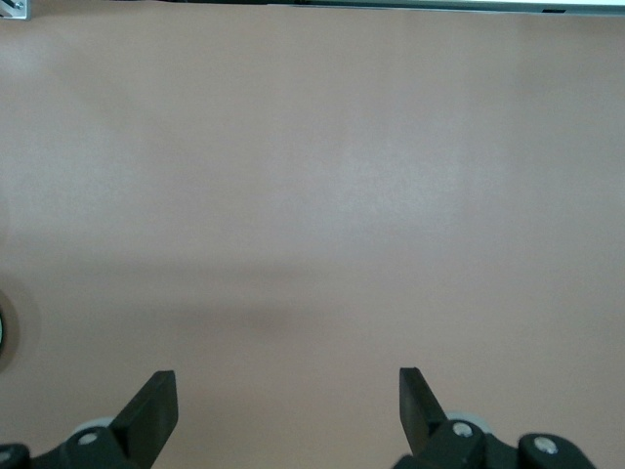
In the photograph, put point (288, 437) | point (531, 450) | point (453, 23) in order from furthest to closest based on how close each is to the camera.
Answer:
point (288, 437) → point (453, 23) → point (531, 450)

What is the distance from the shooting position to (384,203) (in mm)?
632

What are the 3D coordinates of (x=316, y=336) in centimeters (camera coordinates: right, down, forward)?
(0.3, 17.2, 64.8)

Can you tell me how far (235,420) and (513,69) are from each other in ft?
2.484

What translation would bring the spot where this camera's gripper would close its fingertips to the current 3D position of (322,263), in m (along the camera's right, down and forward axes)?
(0.024, -0.014, 0.477)

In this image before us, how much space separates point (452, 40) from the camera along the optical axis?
613 millimetres

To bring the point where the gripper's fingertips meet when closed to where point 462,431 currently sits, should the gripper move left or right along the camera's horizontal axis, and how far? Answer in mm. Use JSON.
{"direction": "right", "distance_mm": 51}

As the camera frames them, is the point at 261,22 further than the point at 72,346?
No

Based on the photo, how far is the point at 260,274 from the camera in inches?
25.41

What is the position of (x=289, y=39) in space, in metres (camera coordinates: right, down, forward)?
(-0.042, -0.325, 0.622)

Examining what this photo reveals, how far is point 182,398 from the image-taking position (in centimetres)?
66.3

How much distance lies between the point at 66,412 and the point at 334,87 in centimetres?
74.0

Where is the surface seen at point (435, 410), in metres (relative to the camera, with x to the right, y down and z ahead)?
(0.037, 0.054, 0.115)

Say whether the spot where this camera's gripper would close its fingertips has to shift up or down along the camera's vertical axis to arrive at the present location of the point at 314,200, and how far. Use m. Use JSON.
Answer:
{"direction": "up", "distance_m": 0.119}

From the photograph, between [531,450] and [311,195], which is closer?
[531,450]

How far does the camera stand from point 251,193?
63.8cm

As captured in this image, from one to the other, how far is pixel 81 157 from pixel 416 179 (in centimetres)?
57.2

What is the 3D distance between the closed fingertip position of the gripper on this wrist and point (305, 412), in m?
0.552

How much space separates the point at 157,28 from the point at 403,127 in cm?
44.4

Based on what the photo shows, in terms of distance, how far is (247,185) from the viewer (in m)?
0.638

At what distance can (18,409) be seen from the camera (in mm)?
674

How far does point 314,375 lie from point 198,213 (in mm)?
343

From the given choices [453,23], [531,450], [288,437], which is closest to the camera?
[531,450]

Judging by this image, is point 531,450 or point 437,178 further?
point 437,178

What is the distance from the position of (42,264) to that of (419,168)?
673 millimetres

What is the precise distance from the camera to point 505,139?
61.9cm

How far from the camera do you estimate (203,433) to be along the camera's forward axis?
26.19 inches
